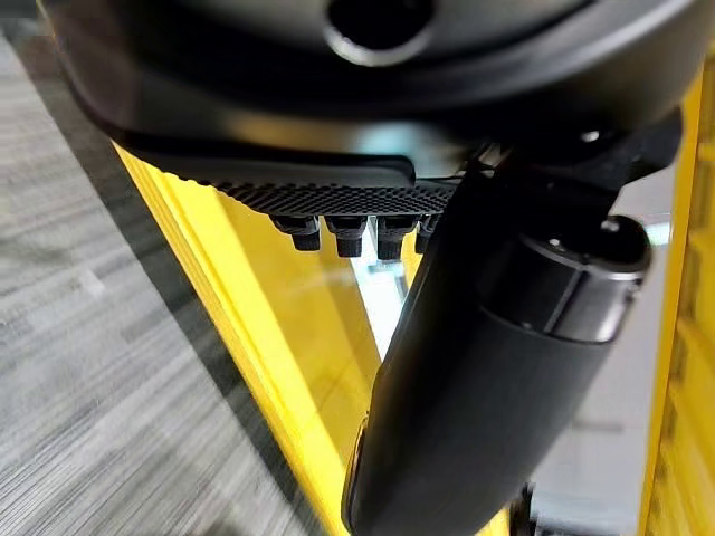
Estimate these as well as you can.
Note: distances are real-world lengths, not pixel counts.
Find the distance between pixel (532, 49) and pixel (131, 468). 31.4 inches
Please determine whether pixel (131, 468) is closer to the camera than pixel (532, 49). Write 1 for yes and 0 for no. 0
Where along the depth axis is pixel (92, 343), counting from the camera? 21.7 inches
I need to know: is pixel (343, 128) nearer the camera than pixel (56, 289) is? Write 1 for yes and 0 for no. 1
